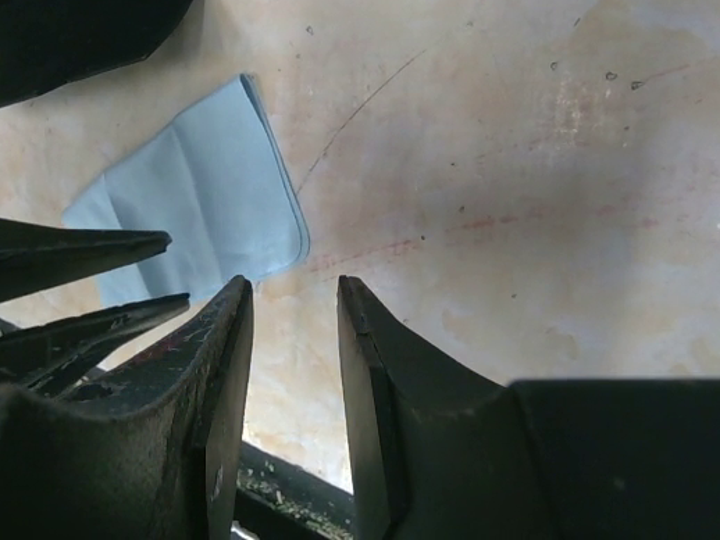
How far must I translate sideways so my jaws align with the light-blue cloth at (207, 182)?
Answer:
3.5 cm to the left, more or less.
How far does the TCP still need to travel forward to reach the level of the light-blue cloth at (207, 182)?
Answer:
Approximately 6.1 cm.
